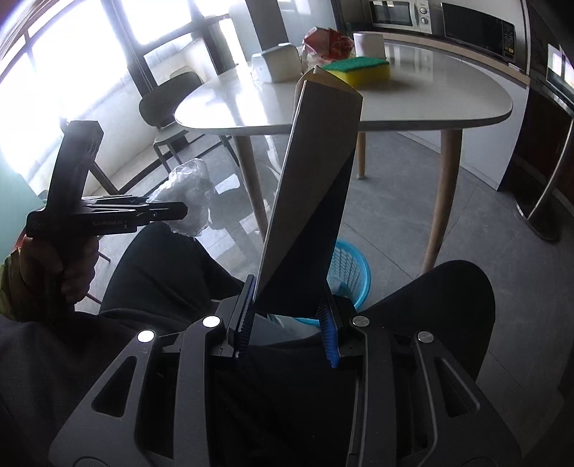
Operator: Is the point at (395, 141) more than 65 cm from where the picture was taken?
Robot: yes
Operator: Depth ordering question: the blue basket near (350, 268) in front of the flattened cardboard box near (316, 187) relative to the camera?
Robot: no
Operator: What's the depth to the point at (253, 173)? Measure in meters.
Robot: 0.638 m
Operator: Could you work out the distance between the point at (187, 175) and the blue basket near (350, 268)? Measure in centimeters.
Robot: 57.9 cm
